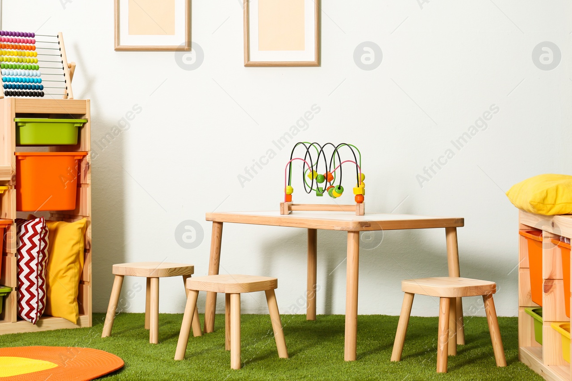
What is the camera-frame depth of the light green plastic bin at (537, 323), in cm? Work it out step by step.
Opposite edges: (538, 307), (539, 344)
Actual span parallel to the image plane ~ 14.7 cm
Apparent span = sqrt((539 - 538)**2 + (344 - 307)**2) = 37 px
Focal length ~ 610 px
Depth = focal length * actual span / apparent span = 610 * 14.7 / 37 = 242.4 cm
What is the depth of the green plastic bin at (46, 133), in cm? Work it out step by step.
Opposite edges: (14, 121), (87, 121)
Actual span parallel to the image plane ~ 35.3 cm
Apparent span = 87 - 14 = 73 px
Depth = focal length * actual span / apparent span = 610 * 35.3 / 73 = 295.0 cm
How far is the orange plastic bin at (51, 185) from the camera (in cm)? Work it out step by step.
Opposite edges: (15, 153), (87, 153)
Actual span parallel to the image plane ~ 35.2 cm
Apparent span = 87 - 15 = 72 px
Depth = focal length * actual span / apparent span = 610 * 35.2 / 72 = 298.2 cm
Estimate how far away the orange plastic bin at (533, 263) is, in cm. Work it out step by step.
Opposite edges: (530, 229), (541, 305)
Actual span parallel to the image plane ~ 30.3 cm
Apparent span = sqrt((541 - 530)**2 + (305 - 229)**2) = 77 px
Depth = focal length * actual span / apparent span = 610 * 30.3 / 77 = 240.0 cm
